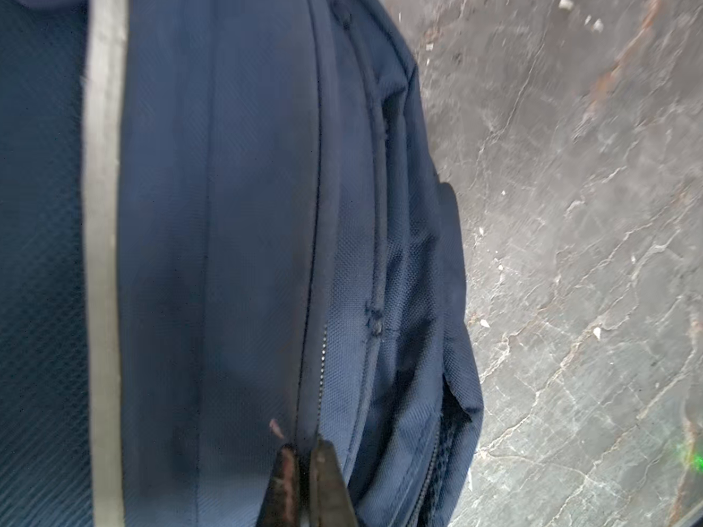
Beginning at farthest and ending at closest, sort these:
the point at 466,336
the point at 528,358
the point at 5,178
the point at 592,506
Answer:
the point at 592,506
the point at 528,358
the point at 466,336
the point at 5,178

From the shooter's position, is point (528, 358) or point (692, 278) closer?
point (528, 358)

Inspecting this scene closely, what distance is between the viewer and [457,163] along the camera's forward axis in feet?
0.709

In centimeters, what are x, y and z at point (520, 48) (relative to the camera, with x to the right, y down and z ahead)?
(9.5, -11.5, 22.0)

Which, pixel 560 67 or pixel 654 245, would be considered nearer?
pixel 560 67

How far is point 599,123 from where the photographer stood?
0.239 meters

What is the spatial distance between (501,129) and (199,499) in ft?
0.747

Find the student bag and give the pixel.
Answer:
(256, 211)

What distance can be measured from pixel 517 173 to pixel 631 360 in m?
0.145

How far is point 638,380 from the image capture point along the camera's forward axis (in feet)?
0.873

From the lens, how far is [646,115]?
24.7 centimetres

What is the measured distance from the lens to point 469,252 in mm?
223

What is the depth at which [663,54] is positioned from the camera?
24.6 cm

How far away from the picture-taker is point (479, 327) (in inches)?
9.06

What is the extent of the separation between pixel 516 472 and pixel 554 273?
4.87 inches

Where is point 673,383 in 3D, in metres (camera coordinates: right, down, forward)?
(0.218, 0.078, 0.274)

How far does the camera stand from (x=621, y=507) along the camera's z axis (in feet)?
0.899

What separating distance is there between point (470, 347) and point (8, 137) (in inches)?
8.72
